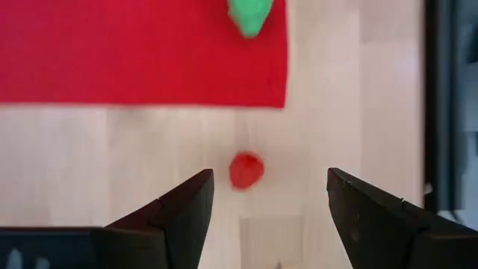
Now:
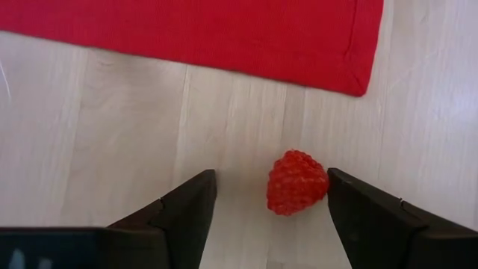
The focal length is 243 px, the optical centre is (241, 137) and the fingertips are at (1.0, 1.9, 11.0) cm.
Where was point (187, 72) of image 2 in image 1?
[170, 112]
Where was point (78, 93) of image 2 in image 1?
[105, 137]
